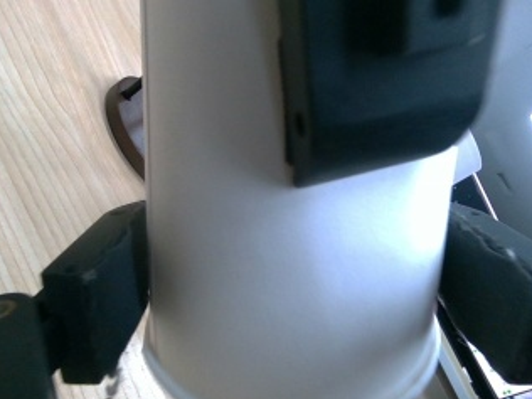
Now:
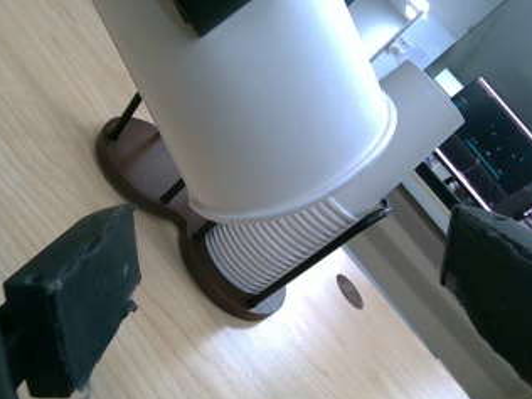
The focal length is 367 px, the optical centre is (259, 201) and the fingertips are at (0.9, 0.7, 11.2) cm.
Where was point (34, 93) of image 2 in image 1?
[53, 27]
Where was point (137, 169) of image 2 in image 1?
[142, 134]
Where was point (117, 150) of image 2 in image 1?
[128, 110]
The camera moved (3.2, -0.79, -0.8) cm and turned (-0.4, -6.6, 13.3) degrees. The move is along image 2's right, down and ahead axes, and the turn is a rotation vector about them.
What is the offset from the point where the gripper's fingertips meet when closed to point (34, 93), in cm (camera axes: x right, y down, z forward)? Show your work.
Match in image 1: (53, 27)
Lens distortion: small
With the camera's turn undone = (53, 27) rotated by (0.4, 6.6, -13.3) degrees = (73, 79)
Shift in x = 73 - 34 = 39 px
Pixels from centre = 73 - 259 = -186 px
Depth = (focal length · move right - pixels from centre · move ahead) / shift = (367 · 3.2 - (-186) · (-0.8)) / 39 = (1174.4 - 148.8) / 39 = 1025.6 / 39 = 26.3 cm
Right of the camera ≈ -16.3 cm
Down from the camera ≈ -7.8 cm
From the fingertips = (right, down, depth) - fingertips = (-16.3, -7.8, 26.3) - (0.9, 0.7, 11.2) = (-17.2, -8.5, 15.1) cm
Between the fingers? no
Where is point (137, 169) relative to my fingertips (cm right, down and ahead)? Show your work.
Match in image 1: (142, 134)
Lens distortion: small
With the camera's turn undone = (142, 134) rotated by (0.4, 6.6, -13.3) degrees = (175, 157)
Shift in x = 175 - 137 = 38 px
Pixels from centre = 175 - 259 = -84 px
Depth = (focal length · move right - pixels from centre · move ahead) / shift = (367 · 3.2 - (-84) · (-0.8)) / 38 = (1174.4 - 67.2) / 38 = 1107.2 / 38 = 29.1 cm
Right of the camera = (x - centre x) · depth / focal length = (137 - 259) · 29.1 / 367 = -9.7 cm
Down from the camera = (y - centre y) · depth / focal length = (169 - 201) · 29.1 / 367 = -2.5 cm
From the fingertips = (right, down, depth) - fingertips = (-9.7, -2.5, 29.1) - (0.9, 0.7, 11.2) = (-10.6, -3.2, 17.9) cm
Between the fingers? no
